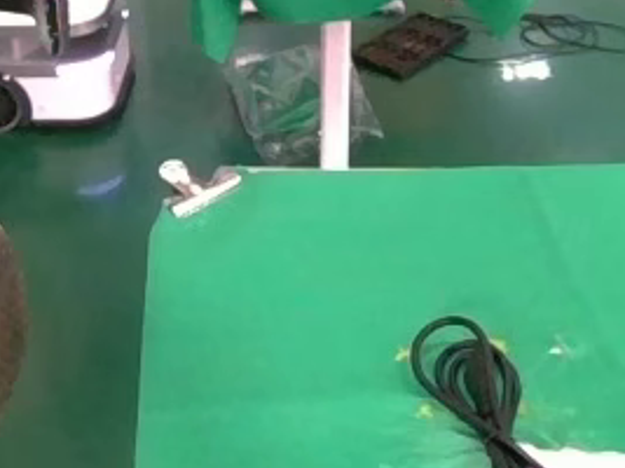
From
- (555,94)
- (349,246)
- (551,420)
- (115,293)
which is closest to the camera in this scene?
(551,420)

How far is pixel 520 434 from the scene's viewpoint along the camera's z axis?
2.219ft

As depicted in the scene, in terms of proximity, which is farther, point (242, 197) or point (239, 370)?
point (242, 197)

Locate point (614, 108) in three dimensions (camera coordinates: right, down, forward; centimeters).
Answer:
(70.9, -29.6, 241.1)

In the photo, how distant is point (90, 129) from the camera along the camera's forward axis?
7.710 feet

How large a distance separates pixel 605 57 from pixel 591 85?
159 mm

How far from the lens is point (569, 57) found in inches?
102.83

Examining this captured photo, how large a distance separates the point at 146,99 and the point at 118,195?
0.397m

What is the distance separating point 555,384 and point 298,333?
7.25 inches

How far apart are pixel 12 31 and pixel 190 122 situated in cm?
46.1

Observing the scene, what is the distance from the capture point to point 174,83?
8.298ft

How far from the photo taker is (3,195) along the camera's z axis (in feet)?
7.037

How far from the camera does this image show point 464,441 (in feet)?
2.199

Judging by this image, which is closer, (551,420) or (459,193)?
(551,420)

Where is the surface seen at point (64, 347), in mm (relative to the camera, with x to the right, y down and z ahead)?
(-439, 200, 1805)

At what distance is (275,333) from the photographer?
75.0cm

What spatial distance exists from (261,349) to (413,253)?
0.164 metres

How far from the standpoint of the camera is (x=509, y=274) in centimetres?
80.7

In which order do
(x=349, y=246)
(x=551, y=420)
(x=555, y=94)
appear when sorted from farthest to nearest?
(x=555, y=94)
(x=349, y=246)
(x=551, y=420)

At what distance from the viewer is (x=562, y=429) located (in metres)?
0.680

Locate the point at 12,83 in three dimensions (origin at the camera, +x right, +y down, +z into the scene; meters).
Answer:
(-0.659, -0.332, 2.214)

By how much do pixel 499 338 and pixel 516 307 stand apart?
39 millimetres
